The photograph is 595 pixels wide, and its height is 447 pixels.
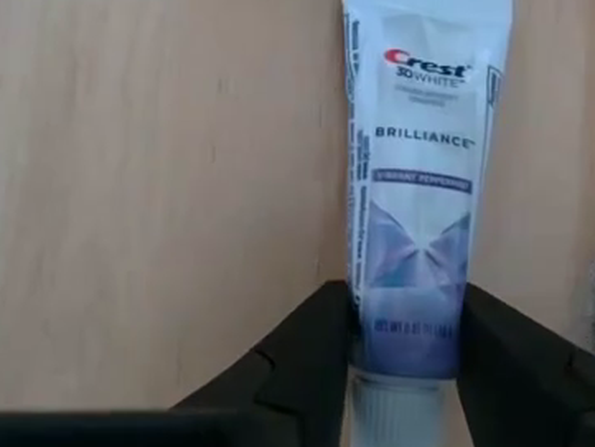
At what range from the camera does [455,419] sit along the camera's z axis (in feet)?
0.361

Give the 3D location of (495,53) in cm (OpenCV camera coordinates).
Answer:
(3.9, -3.4, 10.2)

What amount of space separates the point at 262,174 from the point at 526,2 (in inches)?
2.82

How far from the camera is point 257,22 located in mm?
114

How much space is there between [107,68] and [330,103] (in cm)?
4.6

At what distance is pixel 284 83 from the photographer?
0.373 ft

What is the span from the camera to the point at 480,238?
0.113 m

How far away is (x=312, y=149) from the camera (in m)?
0.113

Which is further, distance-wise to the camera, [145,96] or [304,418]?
[145,96]

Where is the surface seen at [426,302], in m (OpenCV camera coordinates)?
(0.023, 0.014, 0.093)

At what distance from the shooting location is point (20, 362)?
0.357 ft

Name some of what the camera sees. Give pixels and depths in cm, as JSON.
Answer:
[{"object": "white Crest toothpaste tube", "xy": [409, 164], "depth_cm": 9.6}]

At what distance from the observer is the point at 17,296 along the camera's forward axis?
0.359ft

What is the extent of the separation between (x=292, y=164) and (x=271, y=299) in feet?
0.093

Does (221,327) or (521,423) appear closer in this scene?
(521,423)

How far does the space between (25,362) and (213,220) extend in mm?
45

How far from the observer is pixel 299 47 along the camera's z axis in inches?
4.50
